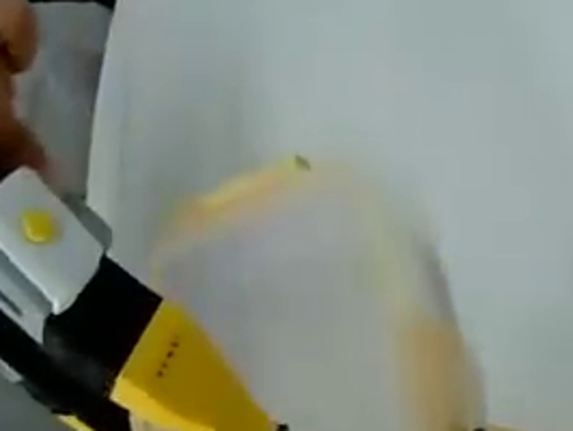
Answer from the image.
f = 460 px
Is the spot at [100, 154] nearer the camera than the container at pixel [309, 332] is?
no
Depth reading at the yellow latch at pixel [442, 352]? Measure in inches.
6.9 inches
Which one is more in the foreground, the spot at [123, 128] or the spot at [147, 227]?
the spot at [147, 227]
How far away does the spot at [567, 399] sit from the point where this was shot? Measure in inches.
5.6 inches
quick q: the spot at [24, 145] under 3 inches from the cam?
no
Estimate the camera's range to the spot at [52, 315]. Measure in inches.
3.7 inches
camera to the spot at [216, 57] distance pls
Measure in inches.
11.6 inches
